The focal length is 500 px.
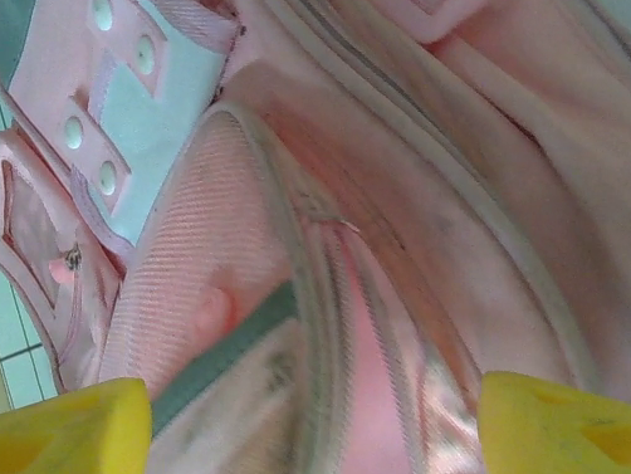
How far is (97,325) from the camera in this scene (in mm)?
240

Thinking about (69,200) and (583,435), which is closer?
(583,435)

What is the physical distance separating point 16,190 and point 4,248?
44mm

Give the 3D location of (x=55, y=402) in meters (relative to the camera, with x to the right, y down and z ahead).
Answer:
(-0.042, 0.027, 0.079)

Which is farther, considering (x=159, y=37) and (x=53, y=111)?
(x=53, y=111)

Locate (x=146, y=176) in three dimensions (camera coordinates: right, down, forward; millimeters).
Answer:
(-69, -25, 200)

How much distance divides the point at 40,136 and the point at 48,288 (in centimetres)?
8.7

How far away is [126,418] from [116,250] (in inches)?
6.17

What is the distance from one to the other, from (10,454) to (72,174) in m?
0.189

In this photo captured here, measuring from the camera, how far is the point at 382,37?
0.143 metres

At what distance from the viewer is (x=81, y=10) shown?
209mm

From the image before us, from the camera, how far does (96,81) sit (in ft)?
0.693

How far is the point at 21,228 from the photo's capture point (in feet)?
0.948

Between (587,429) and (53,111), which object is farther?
(53,111)

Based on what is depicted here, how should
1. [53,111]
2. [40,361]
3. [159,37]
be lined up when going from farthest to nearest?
[40,361]
[53,111]
[159,37]

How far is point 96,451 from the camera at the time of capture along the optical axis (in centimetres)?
7.3

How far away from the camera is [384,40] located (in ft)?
0.469

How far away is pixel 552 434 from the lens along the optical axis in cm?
6.9

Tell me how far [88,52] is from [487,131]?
0.172 meters

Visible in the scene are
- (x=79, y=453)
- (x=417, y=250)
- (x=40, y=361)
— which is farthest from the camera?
(x=40, y=361)

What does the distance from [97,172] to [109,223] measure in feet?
0.077

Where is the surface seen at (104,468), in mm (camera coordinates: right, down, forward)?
(-32, 35, 76)

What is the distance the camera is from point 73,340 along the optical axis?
26.0cm
